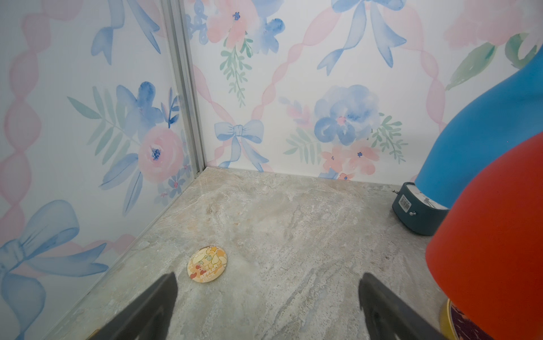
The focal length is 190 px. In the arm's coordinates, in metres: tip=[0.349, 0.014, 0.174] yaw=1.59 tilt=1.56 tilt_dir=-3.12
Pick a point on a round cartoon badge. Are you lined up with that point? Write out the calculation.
Round cartoon badge: pixel (207, 264)
Going straight down, the gripper lands: below the image
Gap right in the image ~ -0.086 m
Gap up in the image ~ 0.136 m
Image right, in the arm's axes = (cos(yaw), sin(yaw)) = (cos(1.59), sin(1.59)) = (-0.019, 1.000)
Image up, in the arm's axes = (-sin(yaw), cos(yaw)) = (-1.000, -0.019)
Move = gap right * image right + gap up * image up = -0.086 * (-0.019, 1.000) + 0.136 * (-1.000, -0.019) = (-0.134, -0.089) m
Target = tip + move = (0.349, 0.014) + (-0.134, -0.089) = (0.215, -0.075) m
Distance to move = sqrt((-0.134)**2 + (-0.089)**2) = 0.161 m
Lined up (within 0.02 m)? 0.161 >= 0.02, so no
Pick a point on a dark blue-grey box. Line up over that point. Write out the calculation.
Dark blue-grey box: pixel (417, 212)
Going straight down, the gripper lands: below the image
Gap right in the image ~ 0.266 m
Gap up in the image ~ 0.206 m
Image right, in the arm's axes = (cos(yaw), sin(yaw)) = (cos(1.59), sin(1.59)) = (-0.019, 1.000)
Image up, in the arm's axes = (-sin(yaw), cos(yaw)) = (-1.000, -0.019)
Move = gap right * image right + gap up * image up = 0.266 * (-0.019, 1.000) + 0.206 * (-1.000, -0.019) = (-0.211, 0.262) m
Target = tip + move = (0.349, 0.014) + (-0.211, 0.262) = (0.138, 0.276) m
Distance to move = sqrt((-0.211)**2 + 0.262**2) = 0.336 m
Lined up already (within 0.02 m)? 0.336 >= 0.02, so no
